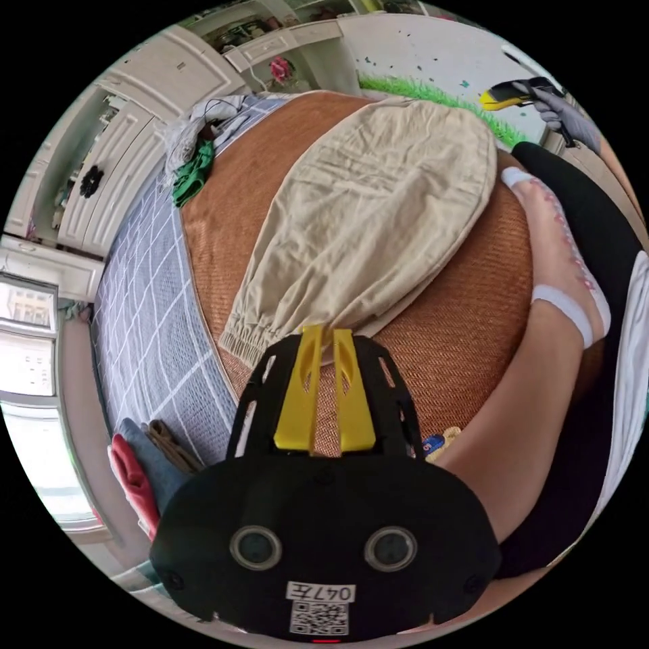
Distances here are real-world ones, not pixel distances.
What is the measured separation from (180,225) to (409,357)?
3.563 feet

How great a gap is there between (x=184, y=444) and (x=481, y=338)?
3.160 feet

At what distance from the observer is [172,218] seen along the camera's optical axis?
73.8cm

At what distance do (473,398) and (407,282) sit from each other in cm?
24.1

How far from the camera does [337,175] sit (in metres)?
0.361

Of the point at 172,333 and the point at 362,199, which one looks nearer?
the point at 362,199

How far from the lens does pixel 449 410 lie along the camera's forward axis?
0.919 ft

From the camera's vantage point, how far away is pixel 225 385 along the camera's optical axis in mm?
462

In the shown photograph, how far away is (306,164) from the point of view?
1.225ft

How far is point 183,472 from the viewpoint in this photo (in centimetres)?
40.4

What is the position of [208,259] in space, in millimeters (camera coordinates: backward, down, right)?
(-556, -244, -406)

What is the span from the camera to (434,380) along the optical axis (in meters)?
0.297

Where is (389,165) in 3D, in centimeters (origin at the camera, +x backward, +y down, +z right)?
(-32.4, -37.7, 14.4)

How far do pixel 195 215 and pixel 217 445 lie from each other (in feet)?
3.003

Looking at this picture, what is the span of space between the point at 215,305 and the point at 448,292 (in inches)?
23.25

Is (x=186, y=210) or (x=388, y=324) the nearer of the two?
(x=388, y=324)

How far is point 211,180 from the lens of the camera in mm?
639

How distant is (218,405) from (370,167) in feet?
2.402

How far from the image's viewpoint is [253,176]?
1.777ft

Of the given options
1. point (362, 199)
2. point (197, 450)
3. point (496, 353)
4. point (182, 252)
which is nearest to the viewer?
point (496, 353)

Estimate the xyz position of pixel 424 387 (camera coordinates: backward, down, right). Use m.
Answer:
(-0.302, 0.100, 0.173)

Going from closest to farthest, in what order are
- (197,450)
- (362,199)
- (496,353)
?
(496,353), (362,199), (197,450)

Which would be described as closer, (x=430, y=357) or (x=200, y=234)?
(x=430, y=357)
